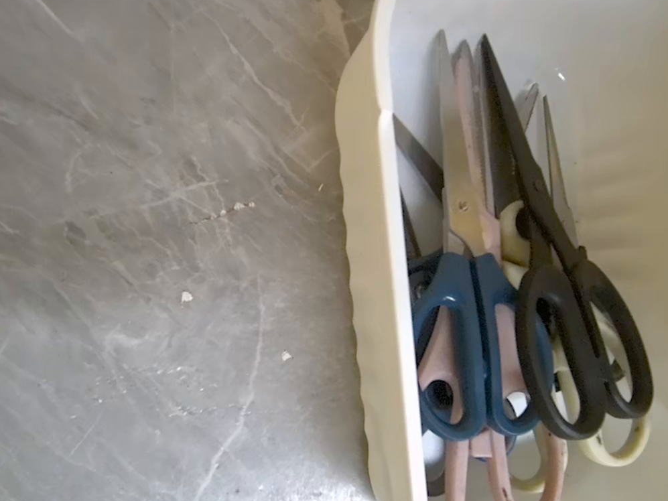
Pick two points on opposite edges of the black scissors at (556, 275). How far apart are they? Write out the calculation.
Physical span ≈ 16.9 cm
Edge pixels: (484, 36), (602, 424)
Span in the image = √((602 - 484)² + (424 - 36)²) = 406 px
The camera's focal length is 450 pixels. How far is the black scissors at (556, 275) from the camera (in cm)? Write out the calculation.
Distance = focal length · physical span / span in the image = 450 · 16.9 / 406 = 18.7 cm
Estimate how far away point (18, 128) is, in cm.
16.5
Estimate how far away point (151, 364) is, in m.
0.18
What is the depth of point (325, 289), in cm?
20.4
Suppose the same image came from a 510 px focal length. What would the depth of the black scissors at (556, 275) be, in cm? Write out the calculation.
Distance = focal length · physical span / span in the image = 510 · 16.9 / 406 = 21.2 cm
